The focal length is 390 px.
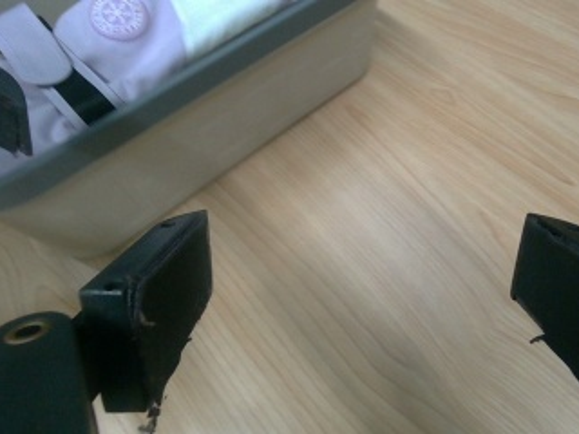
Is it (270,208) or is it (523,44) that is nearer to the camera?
(270,208)

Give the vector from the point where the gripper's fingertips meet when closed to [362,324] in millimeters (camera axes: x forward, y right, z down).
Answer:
(94, 20, 50)

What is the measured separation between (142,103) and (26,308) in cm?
14.3

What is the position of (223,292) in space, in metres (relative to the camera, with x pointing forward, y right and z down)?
(0.224, -0.036, 0.042)

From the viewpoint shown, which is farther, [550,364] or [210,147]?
[210,147]

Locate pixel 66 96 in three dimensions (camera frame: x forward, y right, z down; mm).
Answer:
(205, -111, -60)

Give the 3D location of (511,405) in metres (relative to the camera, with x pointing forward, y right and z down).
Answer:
(0.178, 0.106, 0.090)

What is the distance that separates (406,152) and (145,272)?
0.705 ft

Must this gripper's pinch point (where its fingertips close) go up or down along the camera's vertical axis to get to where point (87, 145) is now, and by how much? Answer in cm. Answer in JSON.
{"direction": "up", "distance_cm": 3.7}

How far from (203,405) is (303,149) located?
0.162 meters

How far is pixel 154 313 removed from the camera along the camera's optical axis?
0.234 ft

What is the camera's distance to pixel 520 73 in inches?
10.75

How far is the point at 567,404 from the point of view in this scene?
175mm

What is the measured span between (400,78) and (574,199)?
5.60 inches

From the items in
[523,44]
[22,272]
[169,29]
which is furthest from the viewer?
[523,44]

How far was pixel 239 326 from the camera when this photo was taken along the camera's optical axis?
213mm

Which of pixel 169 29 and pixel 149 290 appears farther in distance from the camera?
pixel 169 29

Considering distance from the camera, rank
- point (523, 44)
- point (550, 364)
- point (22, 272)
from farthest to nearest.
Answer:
point (523, 44) > point (22, 272) > point (550, 364)

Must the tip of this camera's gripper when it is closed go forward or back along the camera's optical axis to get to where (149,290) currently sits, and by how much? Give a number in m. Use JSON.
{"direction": "back", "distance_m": 0.042}

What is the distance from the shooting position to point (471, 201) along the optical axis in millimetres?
230

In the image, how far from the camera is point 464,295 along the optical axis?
205mm

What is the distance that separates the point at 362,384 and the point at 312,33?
0.186m

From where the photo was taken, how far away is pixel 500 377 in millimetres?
184

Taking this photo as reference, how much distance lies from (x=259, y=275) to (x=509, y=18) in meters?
0.284

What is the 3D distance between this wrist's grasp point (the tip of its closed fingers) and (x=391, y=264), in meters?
0.116

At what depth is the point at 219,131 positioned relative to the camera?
0.733 ft

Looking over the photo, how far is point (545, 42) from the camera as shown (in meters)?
0.285
